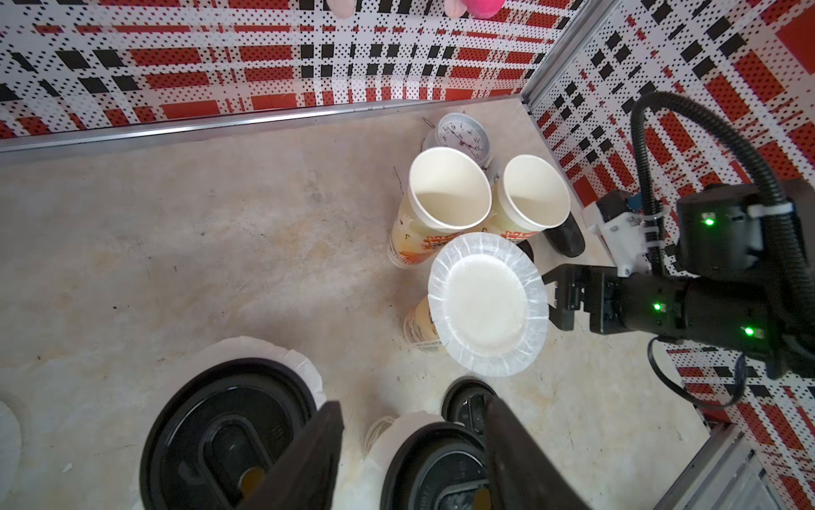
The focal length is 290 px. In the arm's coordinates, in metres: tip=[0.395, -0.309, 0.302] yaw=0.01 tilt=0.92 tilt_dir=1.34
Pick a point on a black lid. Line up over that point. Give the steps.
Black lid: at (225, 427)
Spot straight below the gripper: (340, 395)
Offset right in the image ≈ -0.077 m
Offset up in the image ≈ -0.011 m
Image right, in the arm's axes = (cos(yaw), sin(yaw)) = (cos(0.01), sin(0.01)) = (1.000, 0.010)
Image up, in the arm's axes = (-sin(yaw), cos(yaw)) = (-0.010, 1.000)
Move = offset right × image right + offset up × image up = -0.077 × (1.000, 0.010) + (-0.011) × (-0.010, 1.000) = (-0.077, -0.012) m
Goal = tip + move = (0.395, -0.309) + (-0.077, -0.012) = (0.318, -0.321) m
Distance to move = √((-0.077)² + (-0.012)²) = 0.078 m
Lined up to begin with (within 0.02 m)? 0.078 ≥ 0.02, so no
